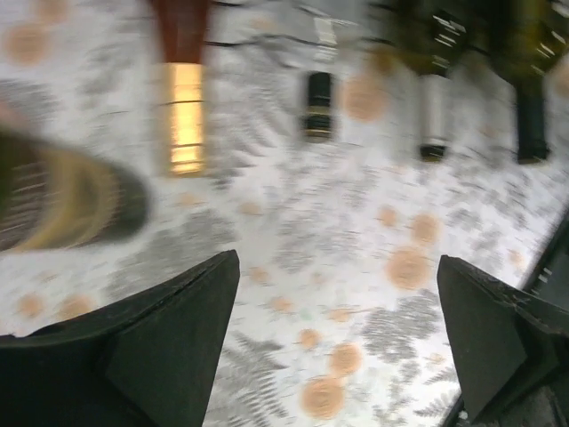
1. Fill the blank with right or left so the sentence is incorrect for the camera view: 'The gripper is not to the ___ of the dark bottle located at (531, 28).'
left
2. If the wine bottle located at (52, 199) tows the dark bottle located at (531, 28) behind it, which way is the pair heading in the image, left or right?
left
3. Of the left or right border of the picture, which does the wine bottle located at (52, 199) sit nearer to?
left
